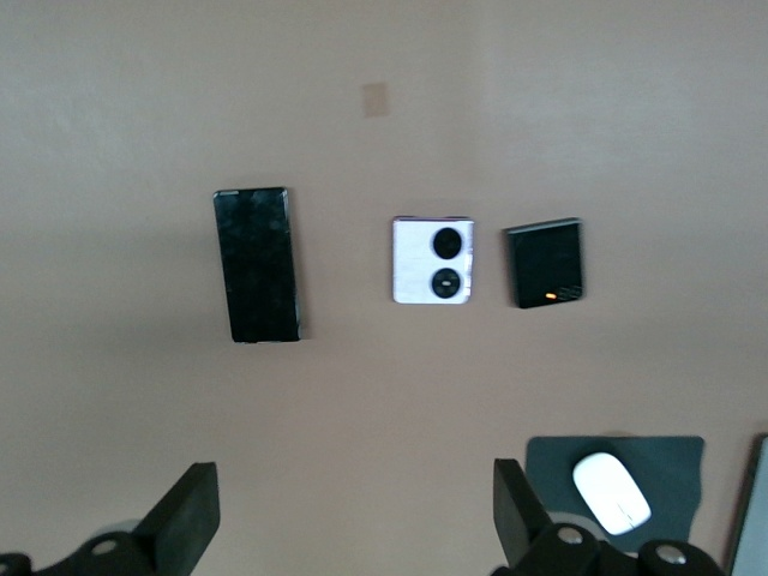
How should the jaws travel relative to themselves to get to the long slim black phone seen at (252, 216)? Answer in a sentence.
=> That's 12.2 centimeters to the left, 11.1 centimeters up and 29.9 centimeters forward.
